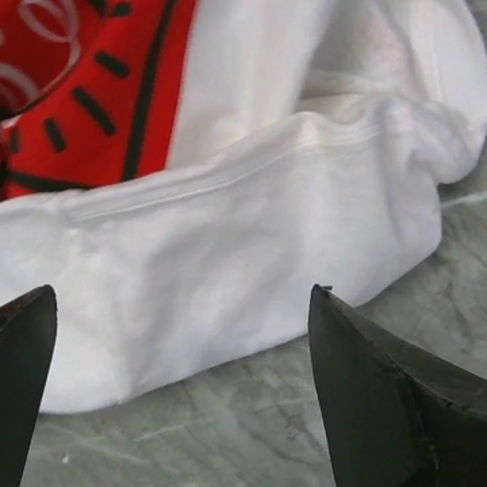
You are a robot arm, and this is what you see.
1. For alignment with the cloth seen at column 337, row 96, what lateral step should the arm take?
Probably 6.7 cm right.
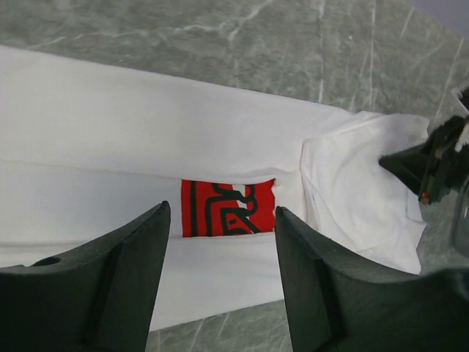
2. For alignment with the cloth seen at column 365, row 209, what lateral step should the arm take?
Probably 20.8 cm right.
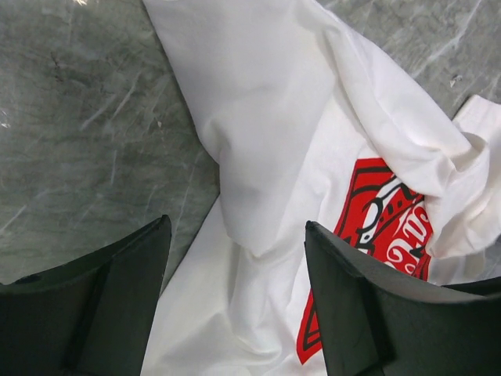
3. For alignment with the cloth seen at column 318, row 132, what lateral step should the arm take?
Probably 5.8 cm right.
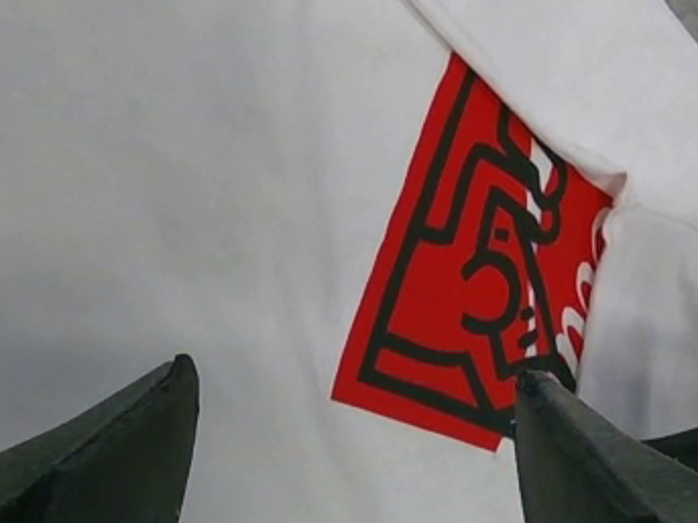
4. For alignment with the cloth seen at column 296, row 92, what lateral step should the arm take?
Probably 3.0 cm left.
